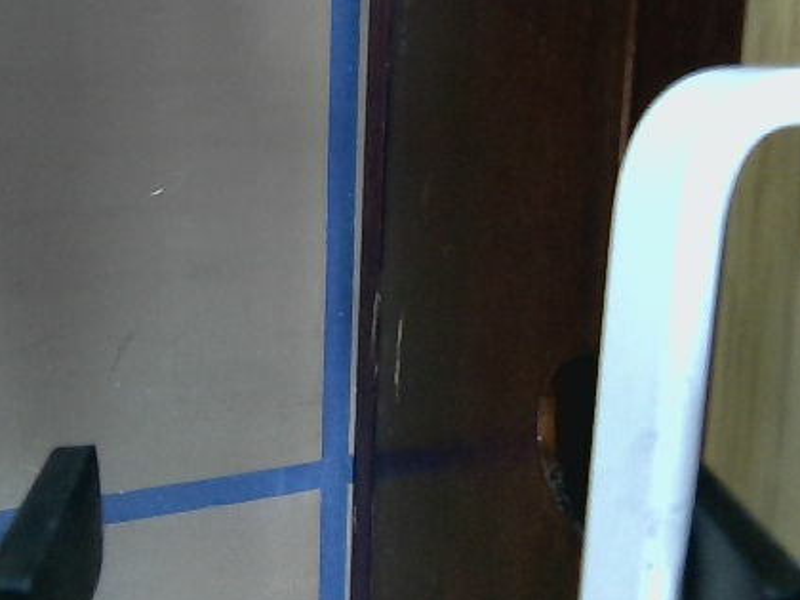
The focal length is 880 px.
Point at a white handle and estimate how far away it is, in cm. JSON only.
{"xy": [698, 134], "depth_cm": 11.1}
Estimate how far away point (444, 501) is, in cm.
23.8
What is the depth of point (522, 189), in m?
0.201
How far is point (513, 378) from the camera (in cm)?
20.8
